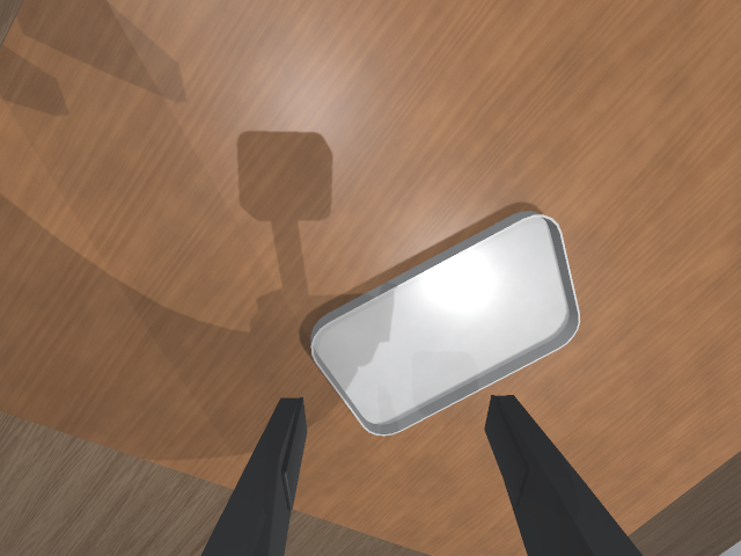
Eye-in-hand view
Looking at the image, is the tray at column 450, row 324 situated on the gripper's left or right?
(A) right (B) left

(A)

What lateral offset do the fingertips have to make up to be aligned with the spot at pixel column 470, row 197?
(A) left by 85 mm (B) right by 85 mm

(B)

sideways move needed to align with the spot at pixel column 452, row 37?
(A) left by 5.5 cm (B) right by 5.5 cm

(B)

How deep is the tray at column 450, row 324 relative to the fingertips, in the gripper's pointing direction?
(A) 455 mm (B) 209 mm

(B)

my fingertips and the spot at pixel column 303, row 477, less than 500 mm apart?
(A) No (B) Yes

(B)

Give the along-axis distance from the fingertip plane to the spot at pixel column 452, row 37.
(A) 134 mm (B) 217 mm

(B)

